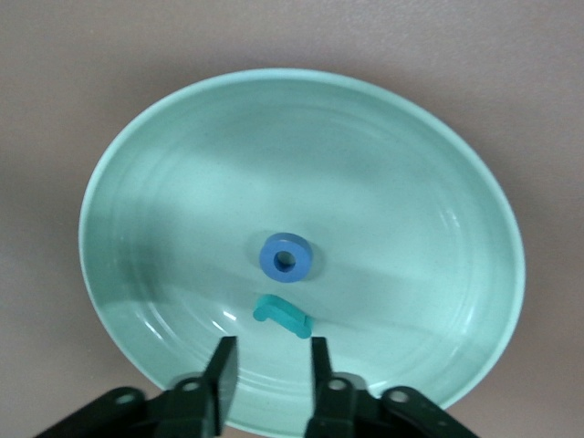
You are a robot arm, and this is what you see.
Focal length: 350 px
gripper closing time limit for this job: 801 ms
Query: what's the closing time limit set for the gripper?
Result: 801 ms
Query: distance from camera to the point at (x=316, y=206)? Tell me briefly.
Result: Depth: 16.0 centimeters.
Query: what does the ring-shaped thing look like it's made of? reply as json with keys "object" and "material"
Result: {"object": "ring", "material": "plastic"}
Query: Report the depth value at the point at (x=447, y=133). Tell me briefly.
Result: Roughly 12.0 centimeters from the viewpoint.
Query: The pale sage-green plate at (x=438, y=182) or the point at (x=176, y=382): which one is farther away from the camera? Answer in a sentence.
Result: That would be the pale sage-green plate at (x=438, y=182).
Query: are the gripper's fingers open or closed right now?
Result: they're open, with a gap between the two tips.
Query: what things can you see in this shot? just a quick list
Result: dish, blue ring, teal curved piece, black gripper fingers
